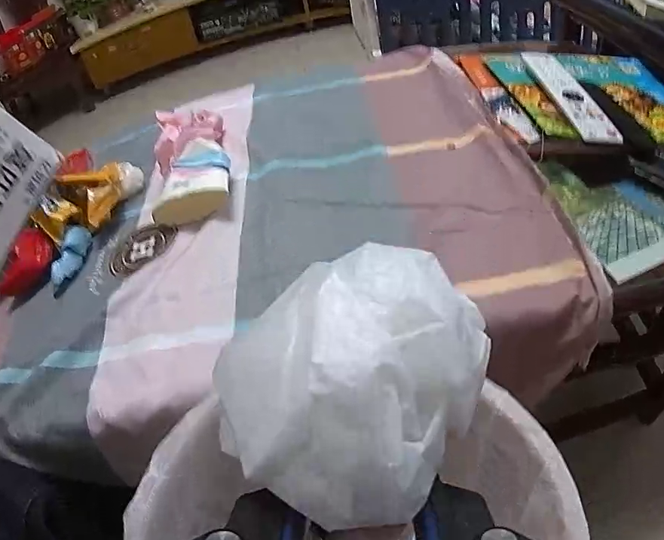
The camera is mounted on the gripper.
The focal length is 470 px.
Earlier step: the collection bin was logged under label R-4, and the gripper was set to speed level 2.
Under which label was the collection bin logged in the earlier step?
The collection bin was logged under label R-4.
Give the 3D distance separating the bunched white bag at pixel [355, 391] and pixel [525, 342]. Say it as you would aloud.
eleven inches
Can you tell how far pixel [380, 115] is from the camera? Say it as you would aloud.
twenty-one inches
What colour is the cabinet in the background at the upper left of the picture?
Yellowish brown
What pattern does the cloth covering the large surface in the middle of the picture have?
It has broad blocks of colour crossed by narrow, lighter stripes.
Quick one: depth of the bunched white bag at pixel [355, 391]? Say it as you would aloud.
three inches
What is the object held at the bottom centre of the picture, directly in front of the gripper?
A crumpled white bag
